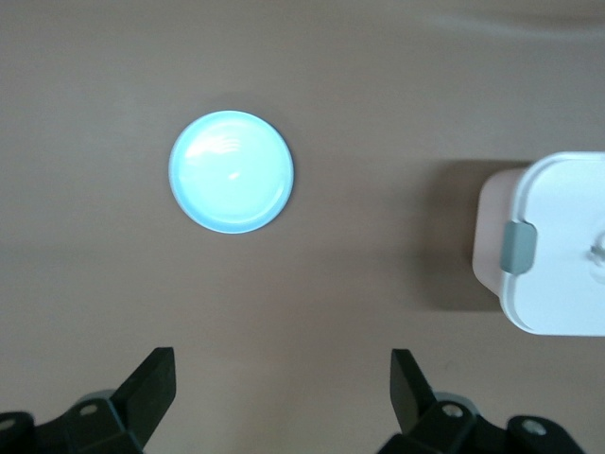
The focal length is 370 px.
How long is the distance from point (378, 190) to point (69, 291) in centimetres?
53.4

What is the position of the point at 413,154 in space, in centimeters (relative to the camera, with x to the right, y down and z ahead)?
(17.2, -12.1, 58.3)

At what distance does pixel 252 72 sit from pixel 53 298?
490 millimetres

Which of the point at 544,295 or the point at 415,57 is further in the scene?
the point at 415,57

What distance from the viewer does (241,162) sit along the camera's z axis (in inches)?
22.29

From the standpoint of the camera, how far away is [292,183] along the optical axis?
1.913ft

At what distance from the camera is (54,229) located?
22.88 inches

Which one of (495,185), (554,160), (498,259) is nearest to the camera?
(554,160)

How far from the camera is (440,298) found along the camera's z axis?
0.628 m

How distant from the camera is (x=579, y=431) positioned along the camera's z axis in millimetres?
687

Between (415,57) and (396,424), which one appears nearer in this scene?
(415,57)

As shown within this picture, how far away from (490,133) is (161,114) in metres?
0.516

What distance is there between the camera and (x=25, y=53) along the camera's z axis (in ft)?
1.752

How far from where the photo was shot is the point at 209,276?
605 millimetres

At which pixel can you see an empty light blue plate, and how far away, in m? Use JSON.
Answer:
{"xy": [232, 172], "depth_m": 0.569}

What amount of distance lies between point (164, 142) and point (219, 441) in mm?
532

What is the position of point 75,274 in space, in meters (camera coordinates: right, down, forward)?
(-0.377, 0.072, 0.596)

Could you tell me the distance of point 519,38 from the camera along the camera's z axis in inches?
21.95
